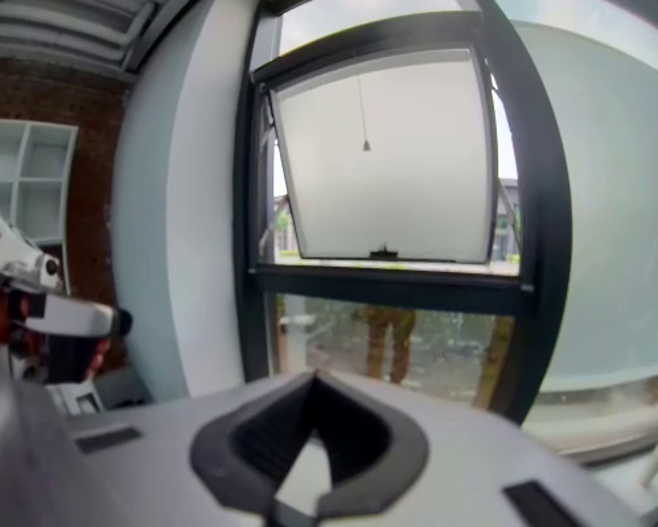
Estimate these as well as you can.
Comparing point [447, 251] and point [305, 272], the more distant object is point [447, 251].
From the lens, point [420, 209] is about seventy-two centimetres away.
Given point [486, 351] and point [275, 126], the farther one from the lens is point [275, 126].
Looking through the camera, point [181, 155] is about forty-seven centimetres away.
Point [447, 251] and point [299, 243] are sixty-five centimetres apart.
